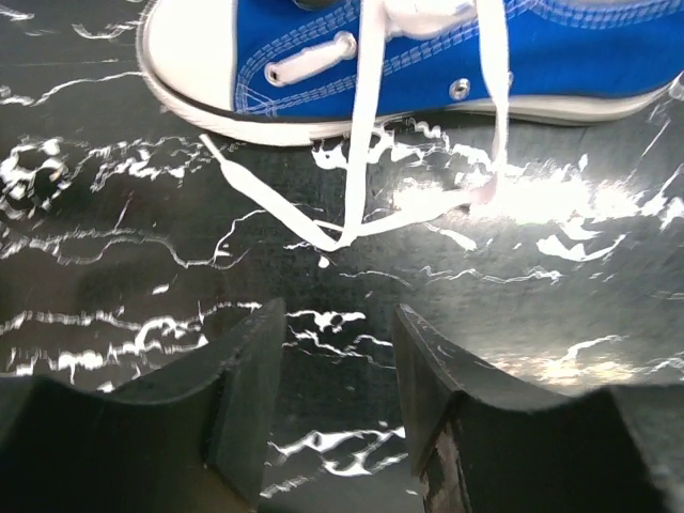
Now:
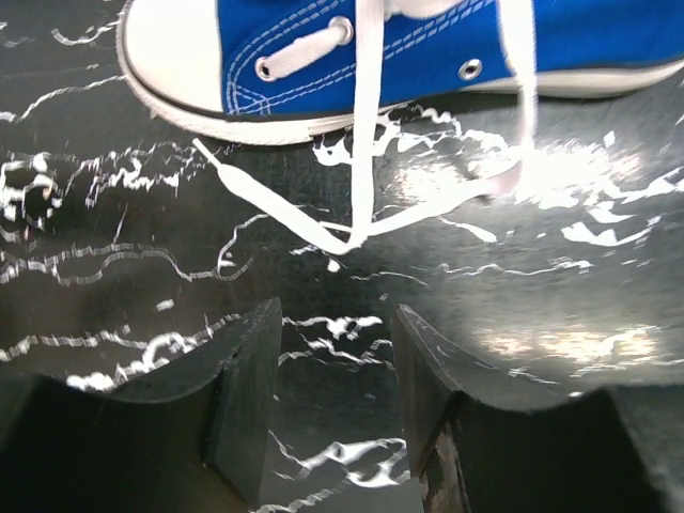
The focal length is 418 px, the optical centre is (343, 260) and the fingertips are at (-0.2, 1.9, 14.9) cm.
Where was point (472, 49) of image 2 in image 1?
[462, 69]
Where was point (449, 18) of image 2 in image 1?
[442, 40]
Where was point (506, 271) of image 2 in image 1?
[484, 277]
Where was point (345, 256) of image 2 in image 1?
[335, 254]
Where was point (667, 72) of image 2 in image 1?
[636, 105]
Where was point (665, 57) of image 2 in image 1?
[633, 90]
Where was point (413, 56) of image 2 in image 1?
[409, 72]
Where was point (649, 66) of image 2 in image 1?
[619, 98]
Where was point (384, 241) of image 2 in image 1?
[372, 241]
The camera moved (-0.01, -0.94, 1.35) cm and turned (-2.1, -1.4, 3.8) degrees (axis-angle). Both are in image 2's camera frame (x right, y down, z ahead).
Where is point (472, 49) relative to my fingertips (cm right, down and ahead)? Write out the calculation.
In image 1: (462, 69)
Lens distortion: small, but the parallax is too slight for a reliable depth
Estimated depth ~ 15.3 cm
Right of the camera = (x - centre x) * depth / focal length = (472 - 343) * 15.3 / 418 = 4.7 cm
Down from the camera = (y - centre y) * depth / focal length = (49 - 260) * 15.3 / 418 = -7.7 cm
From the fingertips = (right, down, depth) - fingertips = (4.7, -7.7, 15.3) - (-0.2, 1.9, 14.9) = (4.9, -9.6, 0.4) cm
Between the fingers? no
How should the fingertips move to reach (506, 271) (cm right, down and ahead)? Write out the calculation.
In image 1: (484, 277)
Lens distortion: small
Corrected for the turn = (484, 277) rotated by (2.1, 1.4, -3.8) degrees = (496, 252)
Parallax in y = 252 - 271 = -19 px
Pixels from centre = 252 - 260 = -8 px
Depth = (focal length * move down - pixels from centre * move ahead) / parallax = (418 * (-0.94) - (-8) * 1.35) / (-19) = (-392.92 - (-10.8)) / (-19) = -382.12 / (-19) = 20.1 cm
Right of the camera = (x - centre x) * depth / focal length = (506 - 343) * 20.1 / 418 = 7.8 cm
Down from the camera = (y - centre y) * depth / focal length = (271 - 260) * 20.1 / 418 = 0.5 cm
From the fingertips = (right, down, depth) - fingertips = (7.8, 0.5, 20.1) - (-0.2, 1.9, 14.9) = (8.0, -1.4, 5.2) cm
Between the fingers? no
